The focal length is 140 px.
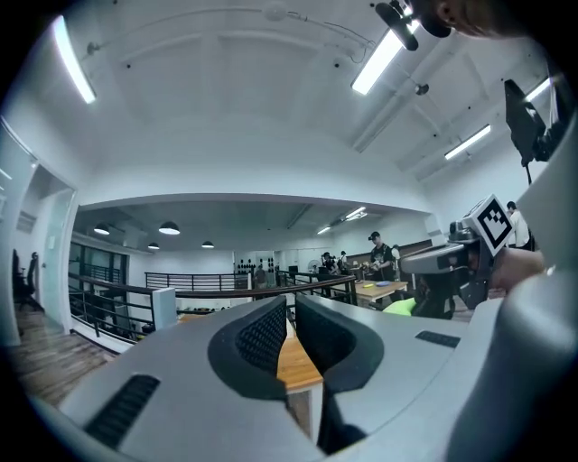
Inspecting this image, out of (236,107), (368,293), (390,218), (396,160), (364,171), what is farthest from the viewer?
(390,218)

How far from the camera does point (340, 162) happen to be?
227.2 cm

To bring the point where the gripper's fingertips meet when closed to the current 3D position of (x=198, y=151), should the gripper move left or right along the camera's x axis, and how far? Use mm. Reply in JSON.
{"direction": "left", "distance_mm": 1349}

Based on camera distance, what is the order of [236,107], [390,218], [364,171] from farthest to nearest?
[390,218]
[364,171]
[236,107]

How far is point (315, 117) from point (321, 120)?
12.1 cm

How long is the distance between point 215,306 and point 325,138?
7.712 metres

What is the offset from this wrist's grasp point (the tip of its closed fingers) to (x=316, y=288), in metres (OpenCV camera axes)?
(0.318, 0.679, 1.481)

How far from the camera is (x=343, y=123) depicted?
2119 mm

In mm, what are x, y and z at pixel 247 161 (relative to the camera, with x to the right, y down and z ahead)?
(-609, -965, 1761)

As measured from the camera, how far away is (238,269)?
6.956m

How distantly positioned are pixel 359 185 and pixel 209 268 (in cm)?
698.9

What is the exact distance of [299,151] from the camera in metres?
2.075

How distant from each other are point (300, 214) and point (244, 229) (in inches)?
117.69

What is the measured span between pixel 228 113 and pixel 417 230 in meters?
5.993

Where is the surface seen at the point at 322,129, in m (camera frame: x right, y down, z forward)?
(0.642, -1.966, 2.294)

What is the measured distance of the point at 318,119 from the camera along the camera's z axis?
2.087 m

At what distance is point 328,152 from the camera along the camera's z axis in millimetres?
2258

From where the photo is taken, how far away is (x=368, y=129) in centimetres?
200.7

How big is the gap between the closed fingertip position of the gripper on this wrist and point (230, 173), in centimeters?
189.8

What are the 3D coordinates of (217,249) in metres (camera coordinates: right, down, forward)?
(-3.630, 1.012, 6.279)

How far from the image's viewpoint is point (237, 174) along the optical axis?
1.666 m

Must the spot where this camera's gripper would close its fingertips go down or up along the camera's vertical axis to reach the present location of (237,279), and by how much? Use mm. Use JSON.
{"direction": "down", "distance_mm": 2556}

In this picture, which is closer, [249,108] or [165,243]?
[249,108]

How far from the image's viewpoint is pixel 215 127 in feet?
5.855

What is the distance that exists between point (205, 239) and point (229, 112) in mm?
5885

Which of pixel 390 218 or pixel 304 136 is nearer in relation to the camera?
pixel 304 136

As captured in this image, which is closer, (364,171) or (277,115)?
(277,115)
